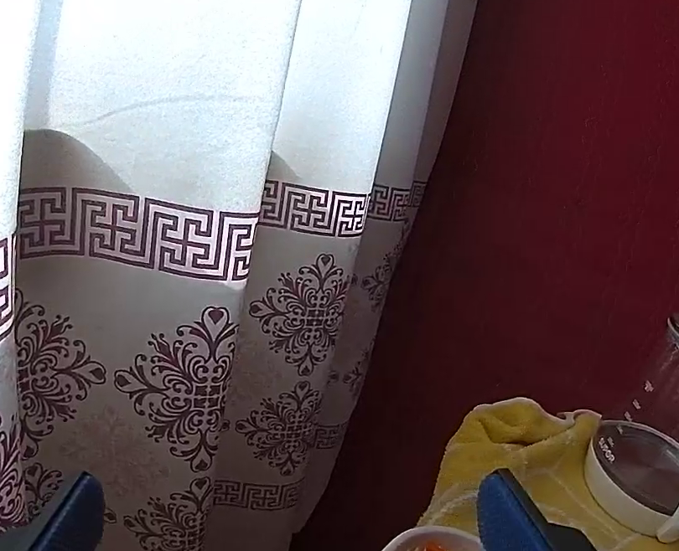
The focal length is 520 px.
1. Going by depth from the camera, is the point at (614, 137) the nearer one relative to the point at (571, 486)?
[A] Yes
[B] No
[B]
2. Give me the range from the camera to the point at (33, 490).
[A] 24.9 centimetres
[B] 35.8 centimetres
[B]
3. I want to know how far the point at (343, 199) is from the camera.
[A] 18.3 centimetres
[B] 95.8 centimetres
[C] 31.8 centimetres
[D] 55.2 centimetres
[D]
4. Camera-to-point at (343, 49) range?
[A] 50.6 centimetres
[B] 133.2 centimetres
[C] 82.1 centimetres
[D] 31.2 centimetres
[A]
